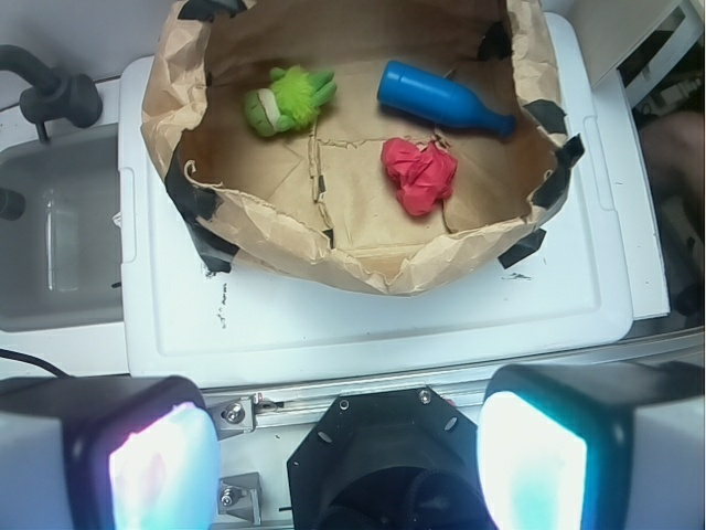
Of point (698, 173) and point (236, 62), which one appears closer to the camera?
point (236, 62)

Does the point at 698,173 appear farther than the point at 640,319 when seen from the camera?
Yes

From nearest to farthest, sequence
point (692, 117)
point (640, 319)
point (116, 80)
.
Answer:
1. point (640, 319)
2. point (116, 80)
3. point (692, 117)

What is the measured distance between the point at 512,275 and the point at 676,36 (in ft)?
0.839

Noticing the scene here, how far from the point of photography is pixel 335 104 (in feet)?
1.010

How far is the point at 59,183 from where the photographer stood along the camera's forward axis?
1.090 ft

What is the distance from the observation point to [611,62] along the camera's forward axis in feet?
0.883

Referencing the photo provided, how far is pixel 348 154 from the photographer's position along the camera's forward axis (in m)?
0.302

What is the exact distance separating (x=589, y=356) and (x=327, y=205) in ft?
0.793

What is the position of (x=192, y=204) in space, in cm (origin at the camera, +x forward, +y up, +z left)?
(18.5, 3.4, 7.3)

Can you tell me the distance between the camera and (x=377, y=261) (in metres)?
0.286

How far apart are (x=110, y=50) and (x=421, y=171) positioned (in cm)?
30.1

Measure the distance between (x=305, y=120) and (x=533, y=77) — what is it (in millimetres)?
165

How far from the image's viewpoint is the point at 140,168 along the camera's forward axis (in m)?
0.313

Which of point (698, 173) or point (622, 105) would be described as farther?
point (698, 173)

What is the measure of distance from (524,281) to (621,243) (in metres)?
0.090

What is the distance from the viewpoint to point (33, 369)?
30.5 cm

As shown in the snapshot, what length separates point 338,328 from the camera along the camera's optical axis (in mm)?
287

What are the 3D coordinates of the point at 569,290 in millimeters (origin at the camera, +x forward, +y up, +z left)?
(282, -16, -187)

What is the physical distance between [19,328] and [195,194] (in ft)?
0.910

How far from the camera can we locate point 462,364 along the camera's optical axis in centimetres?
28.2

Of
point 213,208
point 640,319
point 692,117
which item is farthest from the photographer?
point 692,117

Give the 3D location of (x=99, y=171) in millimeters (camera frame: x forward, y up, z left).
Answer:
(330, 93, 222)
